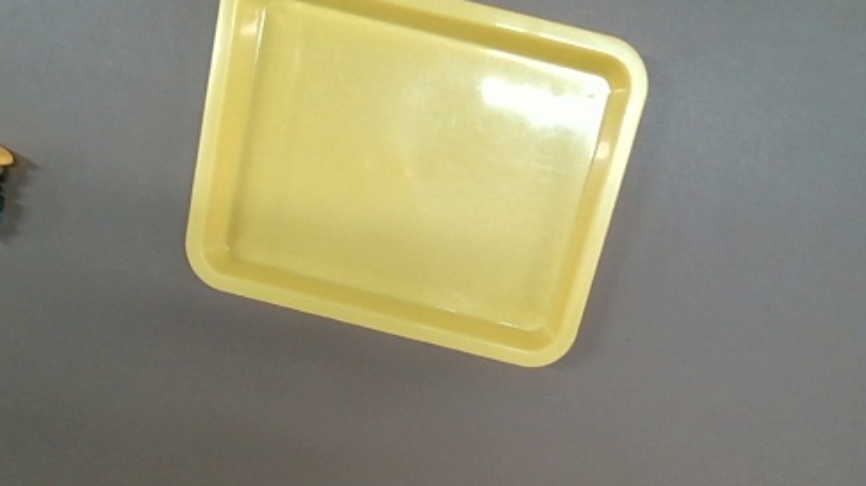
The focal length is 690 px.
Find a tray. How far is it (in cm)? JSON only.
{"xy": [414, 153], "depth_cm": 56.4}
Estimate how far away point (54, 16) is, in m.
0.563
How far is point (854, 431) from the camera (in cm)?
58.7
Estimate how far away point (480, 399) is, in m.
0.610
